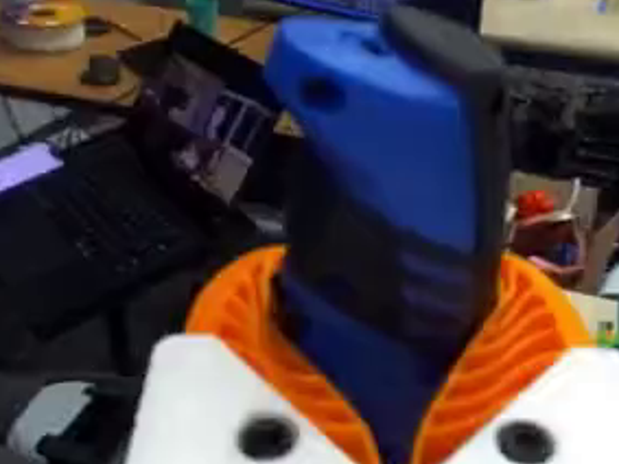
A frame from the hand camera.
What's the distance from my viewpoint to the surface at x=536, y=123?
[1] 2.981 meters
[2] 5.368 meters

1

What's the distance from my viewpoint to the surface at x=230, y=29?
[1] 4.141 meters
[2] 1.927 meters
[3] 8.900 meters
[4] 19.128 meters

2

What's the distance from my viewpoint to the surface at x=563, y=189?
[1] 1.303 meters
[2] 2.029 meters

1

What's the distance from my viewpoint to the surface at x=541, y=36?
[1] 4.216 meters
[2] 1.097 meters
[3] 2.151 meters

3

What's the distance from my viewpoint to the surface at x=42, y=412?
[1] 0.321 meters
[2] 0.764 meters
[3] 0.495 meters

3

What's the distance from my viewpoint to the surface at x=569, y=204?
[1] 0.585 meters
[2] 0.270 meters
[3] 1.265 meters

3

